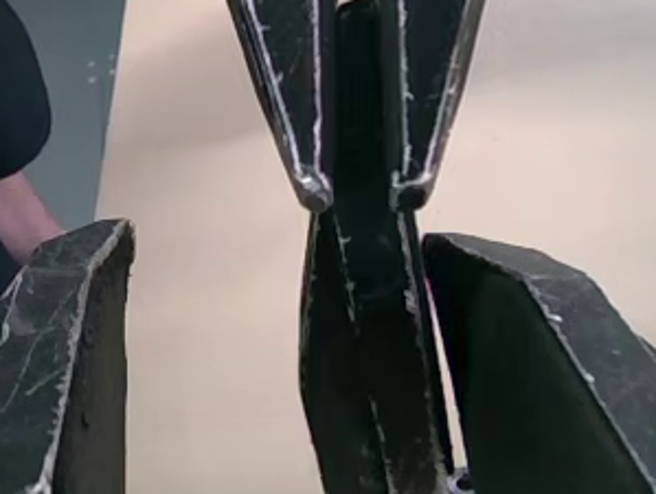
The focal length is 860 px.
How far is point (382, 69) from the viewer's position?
3.30 inches

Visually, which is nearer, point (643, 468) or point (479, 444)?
point (643, 468)

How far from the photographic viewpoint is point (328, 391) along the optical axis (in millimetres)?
94

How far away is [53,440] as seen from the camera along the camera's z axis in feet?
0.20

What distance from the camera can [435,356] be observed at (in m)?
0.09

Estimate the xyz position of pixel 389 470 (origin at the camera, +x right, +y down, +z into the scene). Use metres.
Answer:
(0.006, 0.024, 0.095)

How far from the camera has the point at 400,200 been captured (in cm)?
8.5

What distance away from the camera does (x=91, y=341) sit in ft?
0.24

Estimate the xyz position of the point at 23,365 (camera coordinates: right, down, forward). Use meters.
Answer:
(-0.024, 0.009, 0.067)

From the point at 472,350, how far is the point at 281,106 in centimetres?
3.2

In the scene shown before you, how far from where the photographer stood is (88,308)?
7.4cm

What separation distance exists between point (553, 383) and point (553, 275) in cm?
1.2

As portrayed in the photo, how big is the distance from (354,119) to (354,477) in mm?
40

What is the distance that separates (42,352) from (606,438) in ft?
0.14

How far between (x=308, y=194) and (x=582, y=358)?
0.092ft

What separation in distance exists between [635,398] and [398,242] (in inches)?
1.07

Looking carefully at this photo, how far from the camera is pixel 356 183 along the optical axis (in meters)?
0.09

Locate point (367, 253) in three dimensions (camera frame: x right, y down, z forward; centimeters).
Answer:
(0.4, 0.0, 8.7)

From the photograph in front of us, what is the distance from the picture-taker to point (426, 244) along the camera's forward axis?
0.09 m
